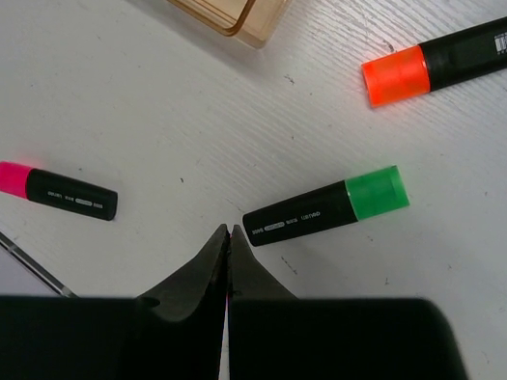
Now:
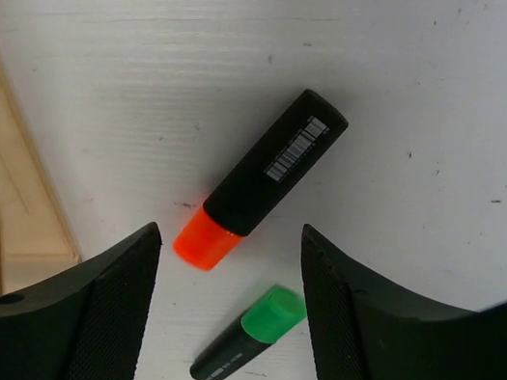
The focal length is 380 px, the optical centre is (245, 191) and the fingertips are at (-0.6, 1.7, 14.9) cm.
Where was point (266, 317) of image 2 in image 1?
[380, 184]
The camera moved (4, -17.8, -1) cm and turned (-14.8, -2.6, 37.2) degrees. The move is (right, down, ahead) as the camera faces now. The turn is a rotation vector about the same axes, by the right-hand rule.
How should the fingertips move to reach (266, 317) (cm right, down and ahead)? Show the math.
In image 1: (380, 184)
Lens distortion: small
Corrected for the turn = (380, 184) rotated by (14.8, 2.6, -37.2) degrees = (341, -6)
Parallax in y = -6 − 317 = -323 px
Pixels from centre = -6 − 191 = -197 px
Depth = (focal length × move down − pixels from centre × move ahead) ÷ parallax = (380 × (-17.8) − (-197) × (-1)) ÷ (-323) = (-6764 − 197) ÷ (-323) = -6961 ÷ (-323) = 21.6 cm
Right of the camera = (x − centre x) × depth ÷ focal length = (266 − 245) × 21.6 ÷ 380 = 1.2 cm
Down from the camera = (y − centre y) × depth ÷ focal length = (317 − 191) × 21.6 ÷ 380 = 7.2 cm
From the fingertips = (right, down, depth) − fingertips = (1.2, 7.2, 21.6) − (-0.6, 1.7, 14.9) = (1.8, 5.5, 6.7) cm
Is that point where the fingertips would close? no
